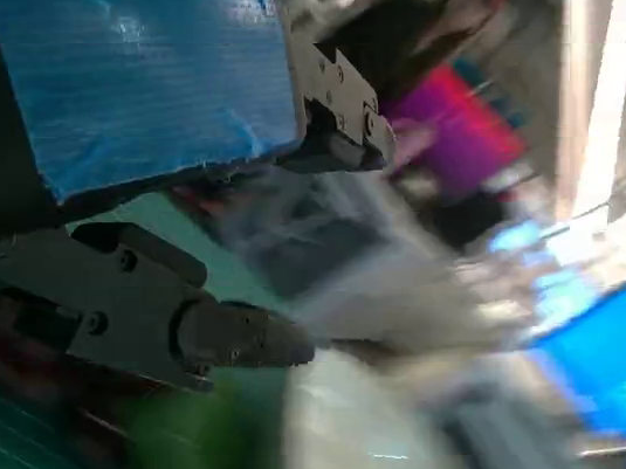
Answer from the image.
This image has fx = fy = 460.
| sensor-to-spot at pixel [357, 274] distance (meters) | 1.9 |
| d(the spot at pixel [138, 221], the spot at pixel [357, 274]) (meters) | 1.6 |
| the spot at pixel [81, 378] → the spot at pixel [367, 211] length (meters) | 1.7 |
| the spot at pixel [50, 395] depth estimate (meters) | 0.2 |
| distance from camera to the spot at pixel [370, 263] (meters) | 1.9 |
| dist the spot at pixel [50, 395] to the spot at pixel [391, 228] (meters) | 1.7 |
